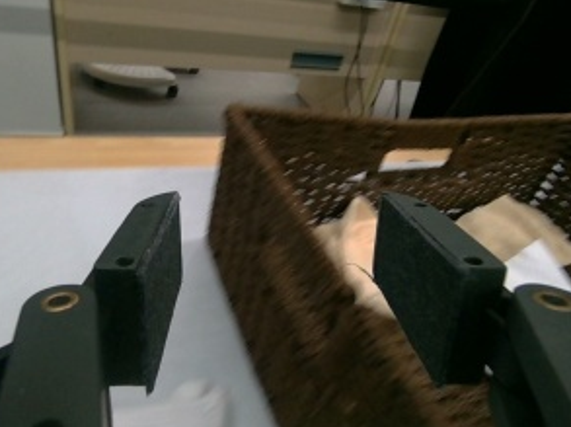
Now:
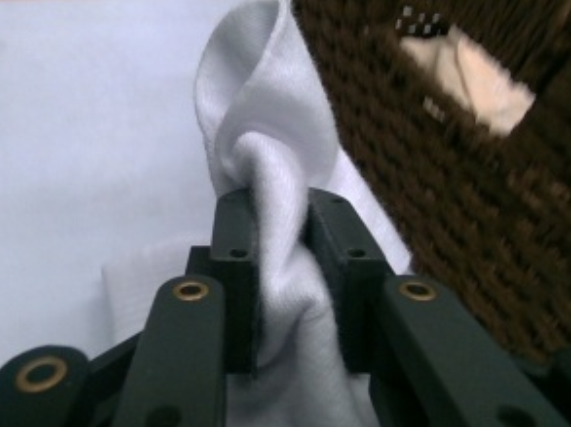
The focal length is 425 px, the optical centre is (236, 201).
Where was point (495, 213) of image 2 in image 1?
[319, 409]
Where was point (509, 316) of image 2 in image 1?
out of view
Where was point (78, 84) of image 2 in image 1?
[34, 256]
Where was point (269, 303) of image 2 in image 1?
out of view
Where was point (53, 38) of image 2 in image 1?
[21, 210]
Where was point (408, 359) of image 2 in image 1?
on the gripper
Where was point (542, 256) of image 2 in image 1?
out of view
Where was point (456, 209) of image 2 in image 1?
[300, 399]
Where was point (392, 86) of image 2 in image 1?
[265, 291]
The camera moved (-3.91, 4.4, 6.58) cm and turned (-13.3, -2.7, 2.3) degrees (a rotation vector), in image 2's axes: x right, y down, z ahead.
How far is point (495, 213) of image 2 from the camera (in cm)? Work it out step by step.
Match in image 1: (319, 409)
Lens distortion: small
Without the rotation = (319, 409) rotated by (13.3, 2.7, -2.3) degrees = (339, 295)
Disparity in x = 339 − 495 = -156 px
Pixels from centre = 339 − 236 = 103 px
Depth = (focal length × move right − pixels from centre × move ahead) ÷ disparity = (425 × (-3.91) − 103 × 6.58) ÷ (-156) = (-1661.75 − 677.74) ÷ (-156) = -2339.49 ÷ (-156) = 15.0 cm
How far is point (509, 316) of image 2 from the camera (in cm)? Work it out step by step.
Match in image 1: out of view, so can't triangulate
Depth by eye ≈ 15.0 cm
